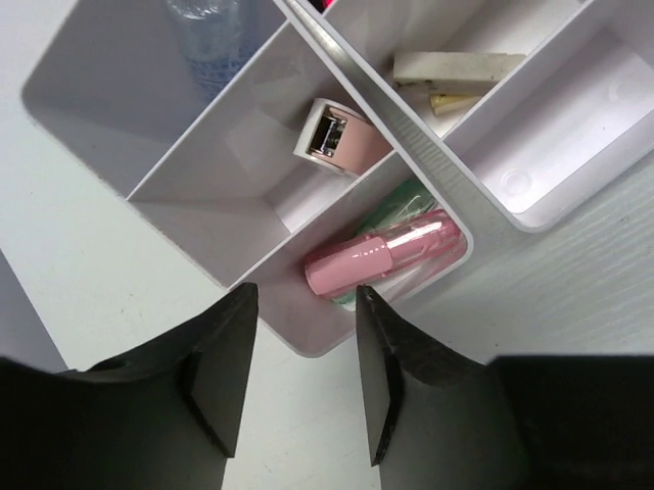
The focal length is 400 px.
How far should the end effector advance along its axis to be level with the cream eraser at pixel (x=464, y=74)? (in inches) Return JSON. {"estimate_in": 3.2}
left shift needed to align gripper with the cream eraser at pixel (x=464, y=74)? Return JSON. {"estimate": false}
